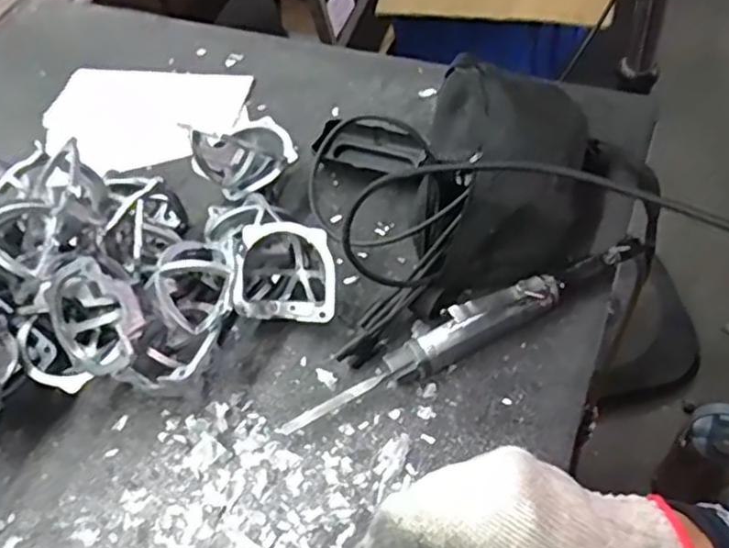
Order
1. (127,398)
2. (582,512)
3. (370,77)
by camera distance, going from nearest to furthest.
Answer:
(582,512), (127,398), (370,77)

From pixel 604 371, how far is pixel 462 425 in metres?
0.77

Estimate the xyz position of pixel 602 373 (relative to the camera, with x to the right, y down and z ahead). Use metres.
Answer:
(0.447, 0.185, 1.165)

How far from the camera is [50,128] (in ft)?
2.63

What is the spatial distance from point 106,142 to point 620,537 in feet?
2.26

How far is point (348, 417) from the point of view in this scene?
521mm

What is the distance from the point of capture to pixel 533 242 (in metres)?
0.57

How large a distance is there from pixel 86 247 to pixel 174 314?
0.396ft

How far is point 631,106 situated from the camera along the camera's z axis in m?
0.67

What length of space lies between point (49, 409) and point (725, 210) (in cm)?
243.7

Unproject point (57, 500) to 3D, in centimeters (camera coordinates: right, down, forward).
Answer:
(-23.1, 17.5, 52.7)

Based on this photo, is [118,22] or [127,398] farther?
[118,22]

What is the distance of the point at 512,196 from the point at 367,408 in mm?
209

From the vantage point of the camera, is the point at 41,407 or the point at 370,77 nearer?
the point at 41,407

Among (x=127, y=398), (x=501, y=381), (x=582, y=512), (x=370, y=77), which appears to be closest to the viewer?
(x=582, y=512)

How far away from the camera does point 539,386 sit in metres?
0.50

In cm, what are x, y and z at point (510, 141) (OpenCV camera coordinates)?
(12.2, -10.9, 54.2)

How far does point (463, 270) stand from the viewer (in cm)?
55.8

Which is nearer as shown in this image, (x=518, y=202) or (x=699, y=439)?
(x=518, y=202)

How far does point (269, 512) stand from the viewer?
0.49 metres

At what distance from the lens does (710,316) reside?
1.38m

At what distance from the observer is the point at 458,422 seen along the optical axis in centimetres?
49.8

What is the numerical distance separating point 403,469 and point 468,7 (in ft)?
6.42
